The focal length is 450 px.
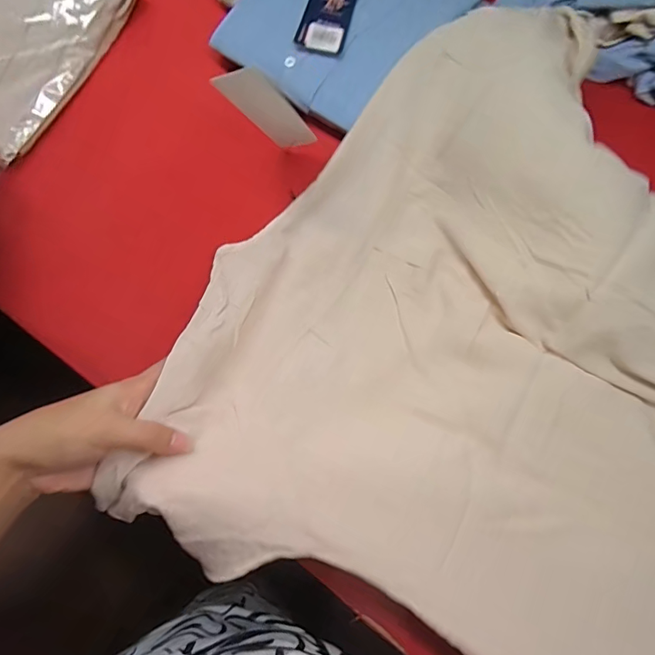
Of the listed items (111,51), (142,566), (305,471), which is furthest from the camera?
(142,566)

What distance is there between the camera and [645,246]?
375 mm

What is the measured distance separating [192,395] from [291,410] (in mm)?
78

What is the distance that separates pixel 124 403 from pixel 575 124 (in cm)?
43.4

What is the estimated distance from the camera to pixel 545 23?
0.415 m

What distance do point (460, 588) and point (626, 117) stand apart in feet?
1.724

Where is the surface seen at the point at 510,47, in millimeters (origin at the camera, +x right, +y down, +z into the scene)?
(173, -260, 415)

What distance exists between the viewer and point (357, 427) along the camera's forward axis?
0.369 m

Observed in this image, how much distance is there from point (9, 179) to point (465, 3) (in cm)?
53.0

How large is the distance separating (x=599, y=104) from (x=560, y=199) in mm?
211

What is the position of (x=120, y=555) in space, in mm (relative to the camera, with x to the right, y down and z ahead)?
(-427, 480, 945)

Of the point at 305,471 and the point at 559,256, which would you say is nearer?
the point at 305,471

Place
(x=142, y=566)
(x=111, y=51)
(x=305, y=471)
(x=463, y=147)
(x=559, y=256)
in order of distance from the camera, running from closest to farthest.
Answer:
(x=305, y=471) < (x=559, y=256) < (x=463, y=147) < (x=111, y=51) < (x=142, y=566)

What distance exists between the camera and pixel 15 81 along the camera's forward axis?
1.709 feet

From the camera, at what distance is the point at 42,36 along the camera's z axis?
54.0cm

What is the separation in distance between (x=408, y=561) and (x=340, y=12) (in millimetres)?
540

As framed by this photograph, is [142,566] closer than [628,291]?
No

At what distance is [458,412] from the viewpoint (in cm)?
38.0

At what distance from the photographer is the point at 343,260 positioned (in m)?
0.451

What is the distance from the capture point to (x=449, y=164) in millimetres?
433

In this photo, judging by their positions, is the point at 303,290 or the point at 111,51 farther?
the point at 111,51

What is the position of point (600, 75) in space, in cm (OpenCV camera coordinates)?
(31.1, -28.4, 49.5)

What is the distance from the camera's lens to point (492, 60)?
42.1 centimetres
